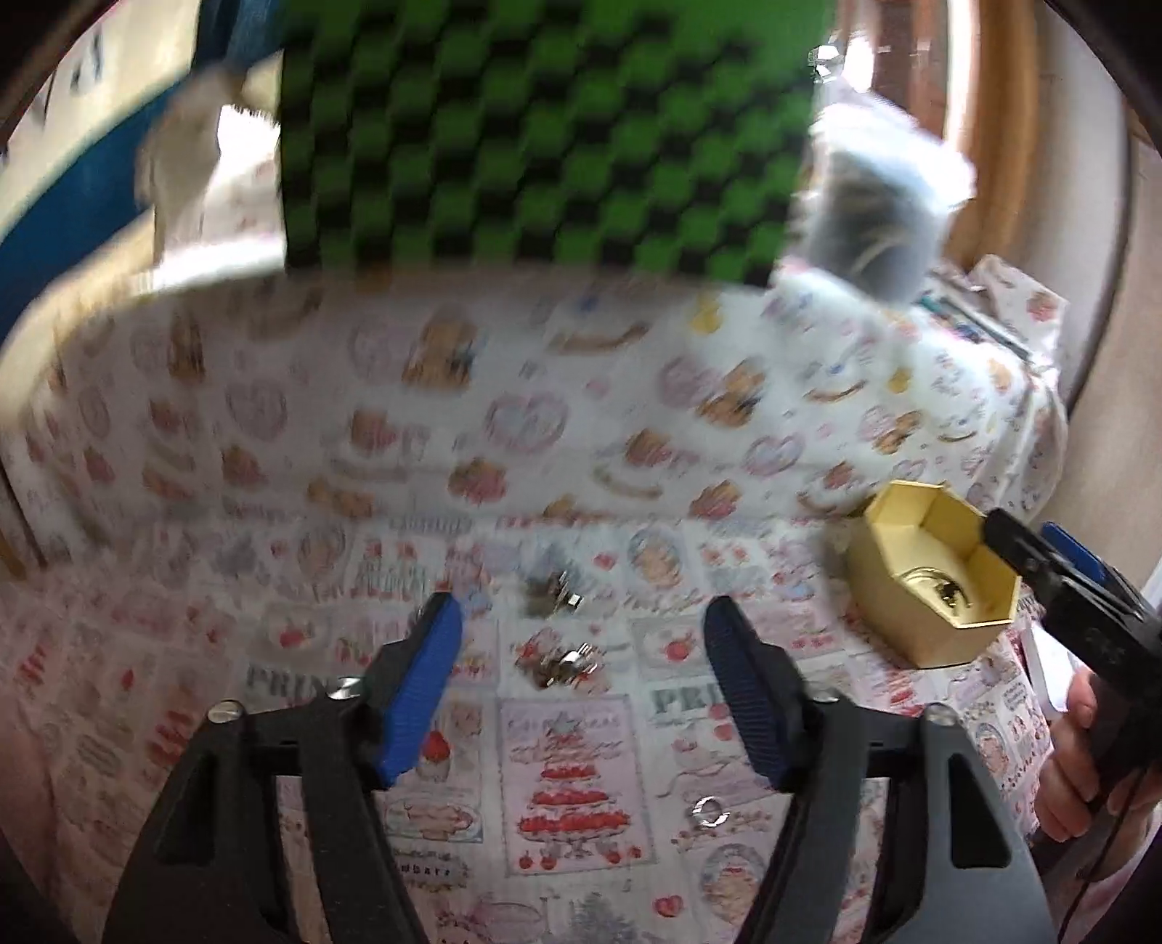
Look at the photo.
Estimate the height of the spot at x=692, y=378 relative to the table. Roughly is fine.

3 in

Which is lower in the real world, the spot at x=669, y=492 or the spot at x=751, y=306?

The spot at x=669, y=492

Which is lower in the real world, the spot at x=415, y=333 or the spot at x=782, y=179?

The spot at x=415, y=333

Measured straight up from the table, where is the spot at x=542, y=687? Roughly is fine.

0 in

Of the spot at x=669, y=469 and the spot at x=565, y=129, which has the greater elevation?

The spot at x=565, y=129

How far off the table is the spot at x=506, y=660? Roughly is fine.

0 in

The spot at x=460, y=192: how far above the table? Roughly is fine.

6 in

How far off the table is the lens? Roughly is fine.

7 in

